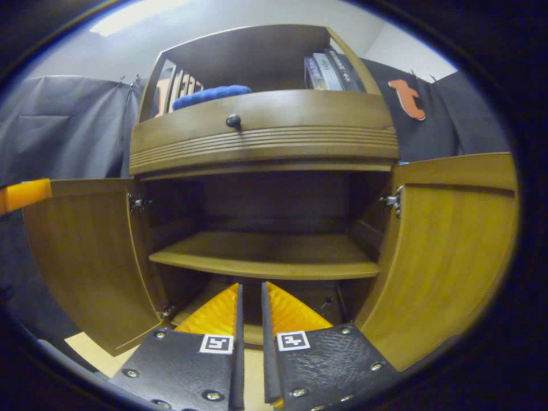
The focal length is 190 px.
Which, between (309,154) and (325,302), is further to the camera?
(325,302)

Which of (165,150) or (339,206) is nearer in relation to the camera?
(165,150)

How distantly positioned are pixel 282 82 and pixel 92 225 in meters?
0.768

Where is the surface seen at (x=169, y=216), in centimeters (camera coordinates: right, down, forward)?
(-26.0, 2.9, 40.3)

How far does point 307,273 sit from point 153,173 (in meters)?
0.357

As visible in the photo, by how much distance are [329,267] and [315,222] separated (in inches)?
9.47

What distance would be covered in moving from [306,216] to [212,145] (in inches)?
14.58

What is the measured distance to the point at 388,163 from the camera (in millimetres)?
237

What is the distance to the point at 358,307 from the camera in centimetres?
33.2

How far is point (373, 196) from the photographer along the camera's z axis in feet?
1.111

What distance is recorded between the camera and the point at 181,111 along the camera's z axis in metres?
0.269

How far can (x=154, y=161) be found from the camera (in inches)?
10.98

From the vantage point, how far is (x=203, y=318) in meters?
0.080

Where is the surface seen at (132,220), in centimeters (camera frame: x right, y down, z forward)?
(-28.7, 3.3, 29.1)

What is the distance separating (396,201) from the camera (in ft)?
0.753

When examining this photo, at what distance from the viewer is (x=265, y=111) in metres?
0.252

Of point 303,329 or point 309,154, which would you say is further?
point 309,154

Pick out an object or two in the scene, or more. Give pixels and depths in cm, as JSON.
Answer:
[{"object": "shoe cabinet", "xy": [263, 142], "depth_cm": 25.3}]
